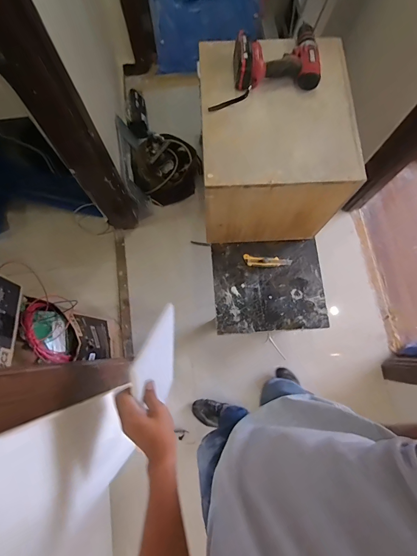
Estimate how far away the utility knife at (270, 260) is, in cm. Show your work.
Edge pixels: (243, 258), (291, 263)
Physical span across the view ≈ 18.0 cm
Span in pixels = √((291 - 243)² + (263 - 258)²) = 48 px
Focal length ≈ 300 px
Distance = focal length × physical span / span in pixels = 300 × 18.0 / 48 = 112.5 cm
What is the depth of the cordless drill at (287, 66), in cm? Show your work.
Edge pixels: (233, 57), (319, 57)
Physical span across the view ≈ 22.7 cm
Span in pixels = 319 - 233 = 86 px
Distance = focal length × physical span / span in pixels = 300 × 22.7 / 86 = 79.2 cm
